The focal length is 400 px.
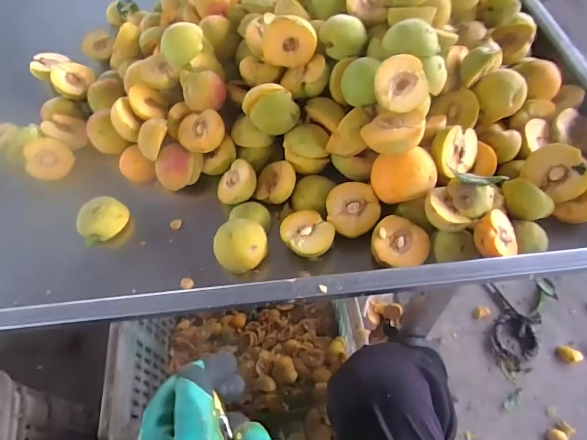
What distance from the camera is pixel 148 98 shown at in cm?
55.8

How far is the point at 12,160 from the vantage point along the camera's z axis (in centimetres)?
56.7

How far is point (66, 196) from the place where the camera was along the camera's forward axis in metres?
0.569

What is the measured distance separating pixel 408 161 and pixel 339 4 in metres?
0.256

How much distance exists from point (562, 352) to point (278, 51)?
800mm

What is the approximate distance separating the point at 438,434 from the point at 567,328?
25.46 inches

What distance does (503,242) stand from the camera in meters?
0.437

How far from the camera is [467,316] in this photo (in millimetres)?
845

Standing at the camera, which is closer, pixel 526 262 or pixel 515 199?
pixel 526 262

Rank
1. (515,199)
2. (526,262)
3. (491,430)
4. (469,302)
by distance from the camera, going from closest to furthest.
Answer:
(526,262), (515,199), (491,430), (469,302)

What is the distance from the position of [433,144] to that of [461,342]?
510mm

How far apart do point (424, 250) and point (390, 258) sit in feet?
0.149

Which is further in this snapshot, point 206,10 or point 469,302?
point 469,302

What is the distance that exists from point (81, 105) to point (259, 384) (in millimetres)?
544

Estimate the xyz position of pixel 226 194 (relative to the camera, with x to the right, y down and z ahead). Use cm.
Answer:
(-8.6, -3.3, 52.0)

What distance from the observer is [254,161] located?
0.559 m

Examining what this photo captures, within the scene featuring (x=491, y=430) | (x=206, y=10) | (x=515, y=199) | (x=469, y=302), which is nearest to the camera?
(x=515, y=199)

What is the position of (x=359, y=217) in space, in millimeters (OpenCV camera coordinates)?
(79, -3, 481)

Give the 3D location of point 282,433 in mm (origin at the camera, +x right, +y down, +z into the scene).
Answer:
(-15, 309, 579)

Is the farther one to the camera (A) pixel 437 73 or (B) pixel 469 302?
(B) pixel 469 302

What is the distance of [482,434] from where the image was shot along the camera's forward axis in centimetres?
73.7

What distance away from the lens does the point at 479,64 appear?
0.488m

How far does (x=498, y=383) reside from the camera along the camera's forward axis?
0.785 metres
